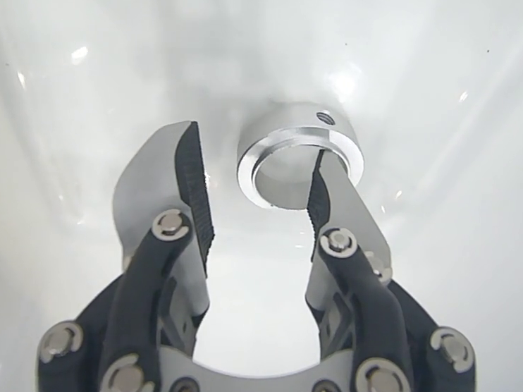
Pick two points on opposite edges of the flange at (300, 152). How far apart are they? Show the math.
Physical size ≈ 4.7 cm
Endpoints: (238, 181), (353, 128)
Size in the image = √((353 − 238)² + (181 − 128)²) = 127 px
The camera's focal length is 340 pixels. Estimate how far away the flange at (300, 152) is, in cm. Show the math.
Distance from the camera = focal length × physical size / size in the image = 340 × 4.7 / 127 = 12.6 cm
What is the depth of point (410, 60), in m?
0.115
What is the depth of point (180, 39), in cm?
10.5
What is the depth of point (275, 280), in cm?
21.3
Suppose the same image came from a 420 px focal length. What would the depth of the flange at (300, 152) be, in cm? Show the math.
Distance from the camera = focal length × physical size / size in the image = 420 × 4.7 / 127 = 15.5 cm
